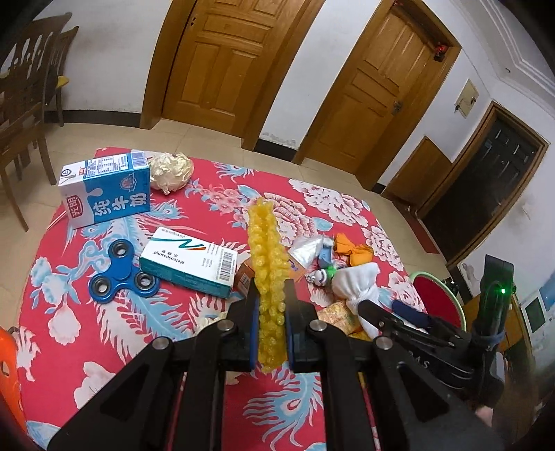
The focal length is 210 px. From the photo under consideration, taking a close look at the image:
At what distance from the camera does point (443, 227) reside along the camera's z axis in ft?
6.812

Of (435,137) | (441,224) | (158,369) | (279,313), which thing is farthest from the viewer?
(441,224)

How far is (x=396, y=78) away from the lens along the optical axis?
4.627 feet

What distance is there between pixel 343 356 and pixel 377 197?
237.6 cm

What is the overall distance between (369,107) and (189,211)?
208.8 cm

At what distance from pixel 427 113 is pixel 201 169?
2242 mm

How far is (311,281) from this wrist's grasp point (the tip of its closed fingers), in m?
0.133

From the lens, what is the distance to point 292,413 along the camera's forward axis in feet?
0.450

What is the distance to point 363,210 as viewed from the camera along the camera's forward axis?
1.482 feet

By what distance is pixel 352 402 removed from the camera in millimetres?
38

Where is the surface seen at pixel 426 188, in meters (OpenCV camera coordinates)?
(1.901, -0.519, 2.145)

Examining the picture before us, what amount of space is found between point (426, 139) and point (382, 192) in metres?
0.816

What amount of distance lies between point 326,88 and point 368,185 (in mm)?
1158

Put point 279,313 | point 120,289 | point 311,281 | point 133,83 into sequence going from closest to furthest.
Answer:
point 279,313 < point 120,289 < point 311,281 < point 133,83

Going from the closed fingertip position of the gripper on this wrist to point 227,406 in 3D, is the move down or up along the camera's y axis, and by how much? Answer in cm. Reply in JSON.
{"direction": "down", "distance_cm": 10.9}

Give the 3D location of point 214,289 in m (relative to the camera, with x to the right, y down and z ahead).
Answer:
(-0.054, 0.054, 0.181)

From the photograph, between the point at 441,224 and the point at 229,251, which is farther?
the point at 441,224

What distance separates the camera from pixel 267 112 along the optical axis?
1.441 metres

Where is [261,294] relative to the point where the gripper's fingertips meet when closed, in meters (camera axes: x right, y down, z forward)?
(-0.006, -0.005, -0.035)

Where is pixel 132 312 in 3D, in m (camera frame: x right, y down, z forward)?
(-0.126, 0.073, 0.147)

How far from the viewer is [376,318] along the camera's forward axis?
0.169 meters

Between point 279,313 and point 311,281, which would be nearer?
point 279,313

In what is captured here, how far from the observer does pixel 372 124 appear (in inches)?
71.34

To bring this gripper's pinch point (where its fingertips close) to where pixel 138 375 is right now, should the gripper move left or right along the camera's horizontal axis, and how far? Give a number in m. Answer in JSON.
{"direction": "left", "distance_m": 0.042}

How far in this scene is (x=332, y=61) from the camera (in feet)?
3.808

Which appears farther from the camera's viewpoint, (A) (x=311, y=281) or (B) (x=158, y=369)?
(A) (x=311, y=281)

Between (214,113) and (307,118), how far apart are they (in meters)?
0.778
